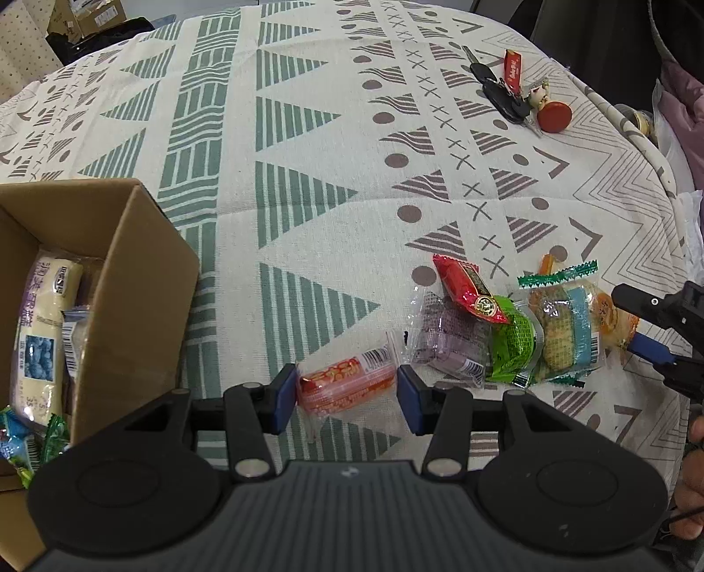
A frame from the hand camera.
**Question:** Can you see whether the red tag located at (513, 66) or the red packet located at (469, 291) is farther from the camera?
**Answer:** The red tag.

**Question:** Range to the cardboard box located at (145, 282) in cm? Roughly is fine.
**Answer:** 13 cm.

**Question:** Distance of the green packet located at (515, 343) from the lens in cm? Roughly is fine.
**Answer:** 18 cm.

